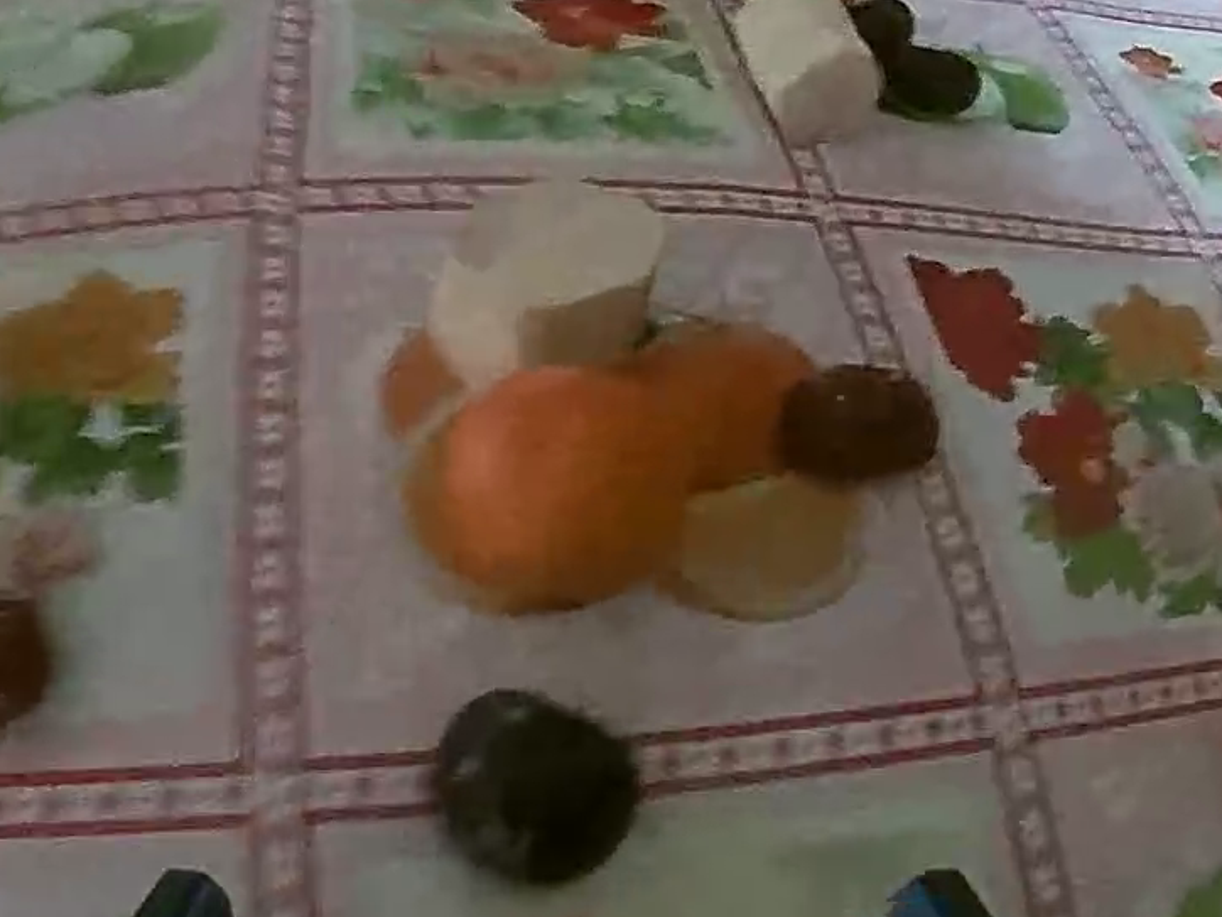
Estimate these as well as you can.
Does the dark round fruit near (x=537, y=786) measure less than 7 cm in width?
Yes
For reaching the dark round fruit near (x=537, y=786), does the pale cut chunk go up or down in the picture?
Down
